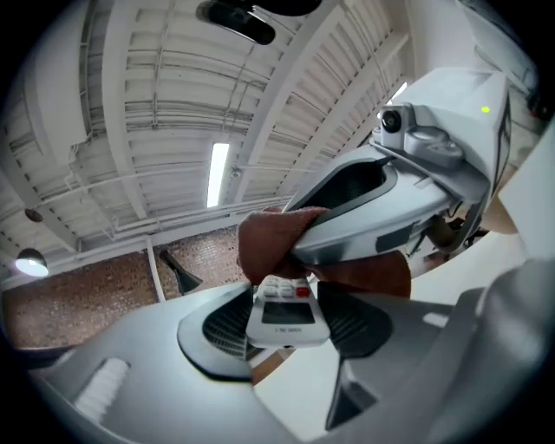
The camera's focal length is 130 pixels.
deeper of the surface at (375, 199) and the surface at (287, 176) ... surface at (287, 176)
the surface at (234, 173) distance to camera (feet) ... 6.2
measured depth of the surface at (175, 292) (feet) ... 5.7
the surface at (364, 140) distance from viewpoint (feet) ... 12.2
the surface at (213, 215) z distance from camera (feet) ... 8.7
